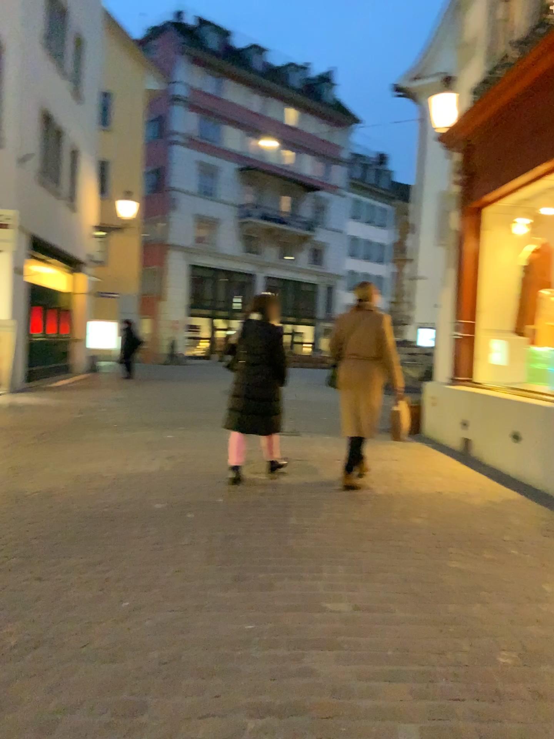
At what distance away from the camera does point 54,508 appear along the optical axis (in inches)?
166

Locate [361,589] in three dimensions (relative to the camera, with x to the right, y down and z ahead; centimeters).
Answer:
(41, 109, 293)

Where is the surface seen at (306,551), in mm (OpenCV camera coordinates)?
(169, 1069, 3451)

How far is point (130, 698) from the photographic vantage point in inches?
81.3

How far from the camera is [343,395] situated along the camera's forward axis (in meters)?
4.95

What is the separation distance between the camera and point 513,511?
13.9 feet

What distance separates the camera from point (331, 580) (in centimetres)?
304

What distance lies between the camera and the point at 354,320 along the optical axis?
4969 millimetres

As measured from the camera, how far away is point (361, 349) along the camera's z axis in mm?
4910

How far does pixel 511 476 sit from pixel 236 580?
282 centimetres

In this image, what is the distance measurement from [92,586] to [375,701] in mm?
1526

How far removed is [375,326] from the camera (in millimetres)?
4926

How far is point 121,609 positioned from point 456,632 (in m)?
1.44

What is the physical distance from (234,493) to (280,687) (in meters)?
2.63

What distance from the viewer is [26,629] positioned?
2521mm

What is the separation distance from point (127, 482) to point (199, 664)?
9.33ft

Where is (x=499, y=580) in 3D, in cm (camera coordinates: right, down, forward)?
(110, 108, 302)
